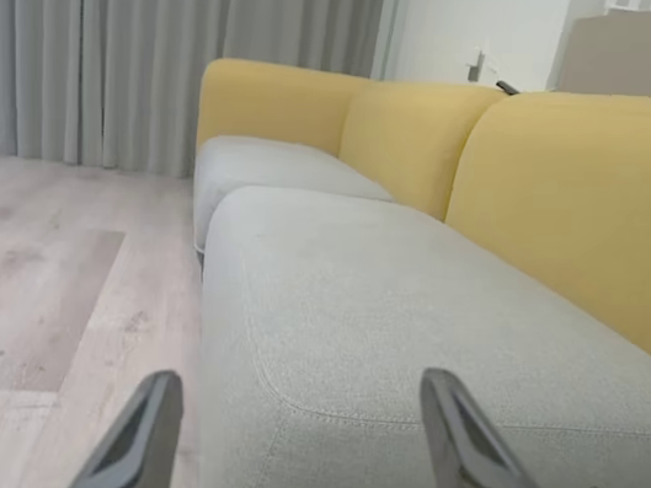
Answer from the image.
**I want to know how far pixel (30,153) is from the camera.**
approximately 3.32 m

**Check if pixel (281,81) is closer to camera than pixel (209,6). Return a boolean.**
true

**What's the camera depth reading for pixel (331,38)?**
approximately 3.55 m

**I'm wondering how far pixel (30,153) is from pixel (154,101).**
approximately 0.74 m

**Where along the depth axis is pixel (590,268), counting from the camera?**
approximately 1.02 m

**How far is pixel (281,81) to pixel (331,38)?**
approximately 0.91 m

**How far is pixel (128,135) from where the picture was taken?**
approximately 3.42 m

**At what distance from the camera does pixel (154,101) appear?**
approximately 3.41 m

